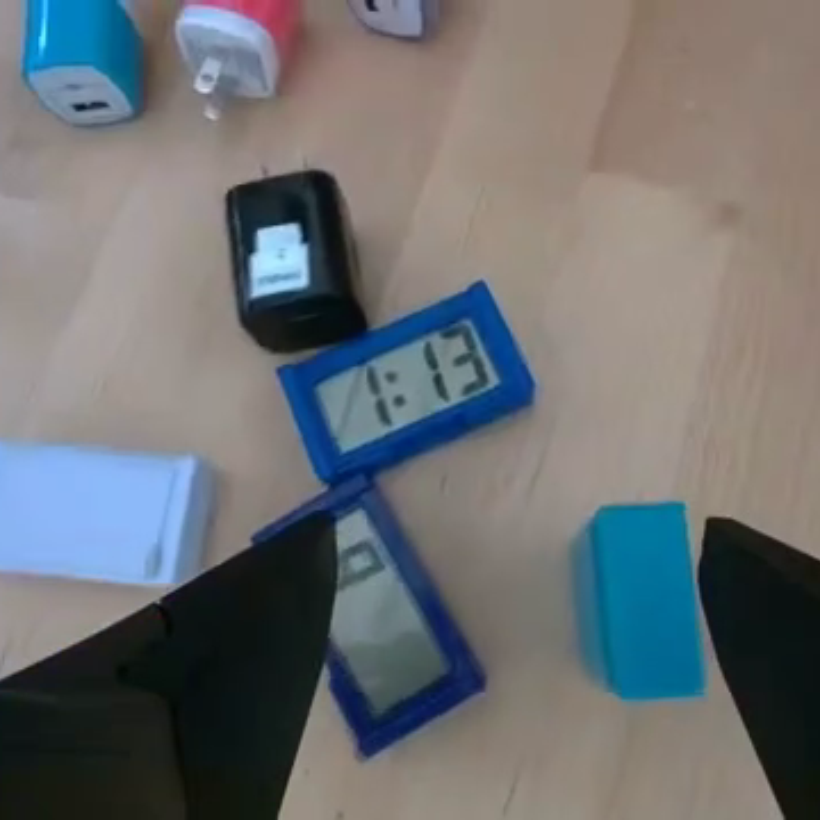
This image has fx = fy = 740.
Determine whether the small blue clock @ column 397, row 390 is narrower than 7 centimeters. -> yes
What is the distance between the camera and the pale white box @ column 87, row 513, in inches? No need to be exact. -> 8
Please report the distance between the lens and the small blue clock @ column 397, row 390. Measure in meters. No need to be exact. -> 0.20
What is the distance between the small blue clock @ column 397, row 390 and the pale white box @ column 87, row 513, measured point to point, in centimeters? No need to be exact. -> 9
